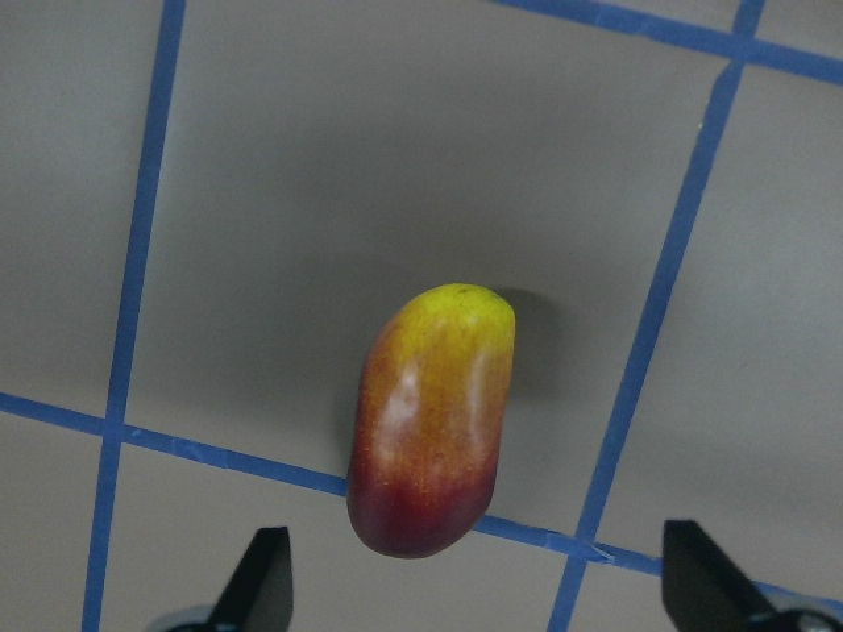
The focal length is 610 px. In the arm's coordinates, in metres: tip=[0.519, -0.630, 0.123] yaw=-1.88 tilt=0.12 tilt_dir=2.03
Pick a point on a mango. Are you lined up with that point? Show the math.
Mango: pixel (437, 369)
Going straight down, the gripper lands at: (474, 429)
Error right in the image ≈ -0.013 m
Error up in the image ≈ 0.025 m
Image right, in the arm's axes = (cos(yaw), sin(yaw)) = (cos(-1.88), sin(-1.88)) = (-0.304, -0.953)
Image up, in the arm's axes = (-sin(yaw), cos(yaw)) = (0.953, -0.304)
Move = error right * image right + error up * image up = -0.013 * (-0.304, -0.953) + 0.025 * (0.953, -0.304) = (0.028, 0.005) m
Target = tip + move = (0.519, -0.630) + (0.028, 0.005) = (0.547, -0.625) m
Distance to move = sqrt(0.028^2 + 0.005^2) = 0.028 m
Lined up (within 0.02 m)? 0.028 >= 0.02, so no
